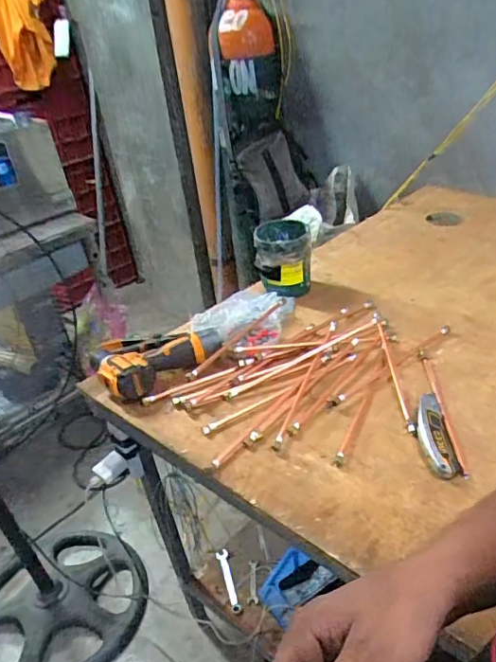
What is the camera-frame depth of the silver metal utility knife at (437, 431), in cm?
77.5
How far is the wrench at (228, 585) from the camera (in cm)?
129.3
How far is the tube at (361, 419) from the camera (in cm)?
84.5
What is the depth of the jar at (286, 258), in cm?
112.0
